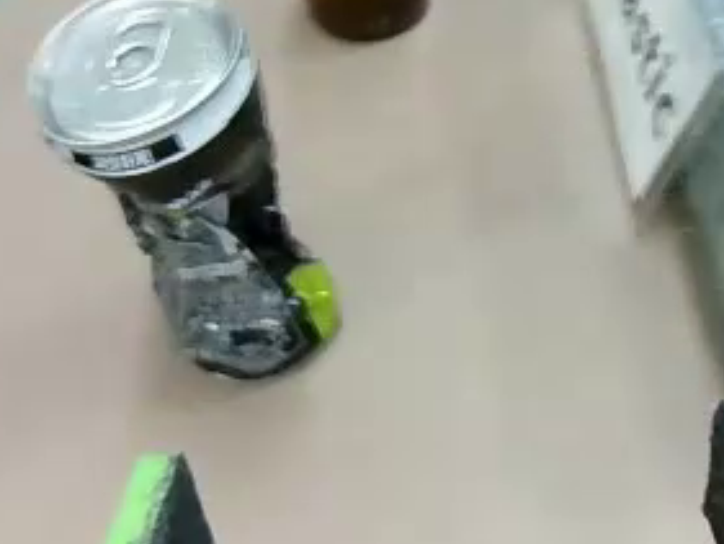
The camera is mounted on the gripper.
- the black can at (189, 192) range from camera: 22 cm
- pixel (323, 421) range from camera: 29 cm
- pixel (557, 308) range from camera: 30 cm
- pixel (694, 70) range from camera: 27 cm
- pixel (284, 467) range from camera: 29 cm
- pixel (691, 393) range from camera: 28 cm
